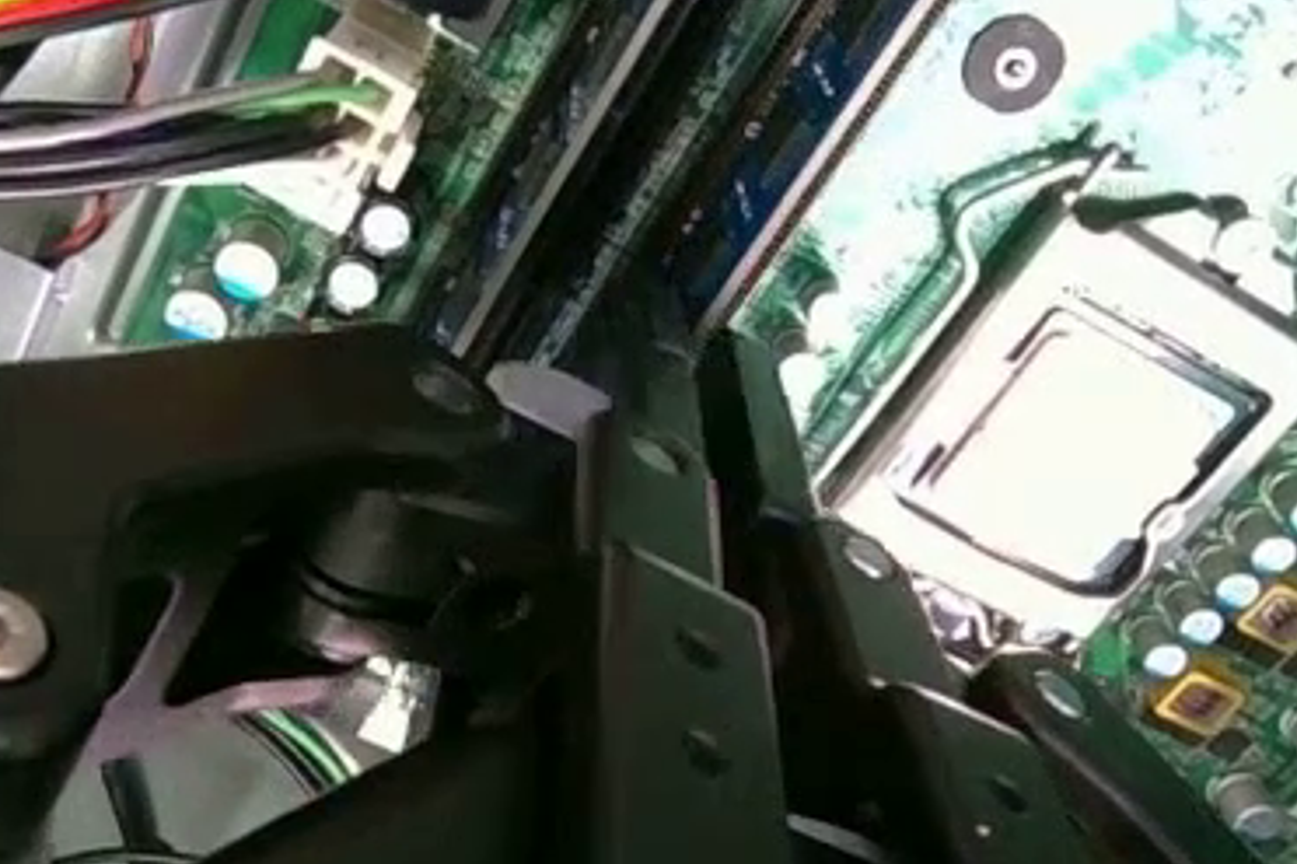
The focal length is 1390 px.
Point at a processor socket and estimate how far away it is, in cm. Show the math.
Position in the image: (1109, 390)
Opposite edges: (941, 581), (1206, 269)
Apparent size = √((1206 − 941)² + (581 − 269)²) = 409 px
True size ≈ 5.5 cm
Distance = focal length × true size / apparent size = 1390 × 5.5 / 409 = 18.7 cm
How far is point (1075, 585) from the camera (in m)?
0.198
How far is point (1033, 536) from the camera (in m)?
0.194
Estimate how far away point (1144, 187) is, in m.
0.173
